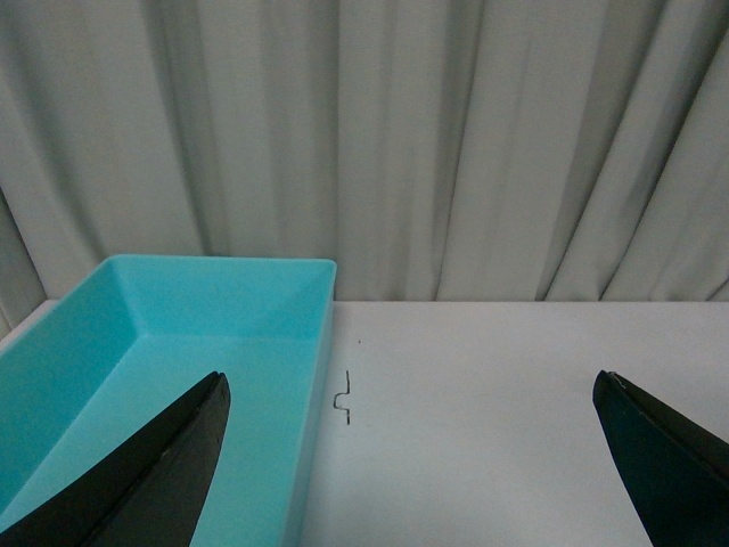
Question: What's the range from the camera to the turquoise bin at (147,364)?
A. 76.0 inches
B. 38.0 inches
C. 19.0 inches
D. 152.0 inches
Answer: C

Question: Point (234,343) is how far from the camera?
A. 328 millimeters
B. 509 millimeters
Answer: B

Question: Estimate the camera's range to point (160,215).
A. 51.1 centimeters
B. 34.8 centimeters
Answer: A

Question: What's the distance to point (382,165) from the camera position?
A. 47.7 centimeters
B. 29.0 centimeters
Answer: A

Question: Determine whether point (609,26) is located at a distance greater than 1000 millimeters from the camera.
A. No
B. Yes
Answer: A

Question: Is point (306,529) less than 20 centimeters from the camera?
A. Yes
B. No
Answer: B

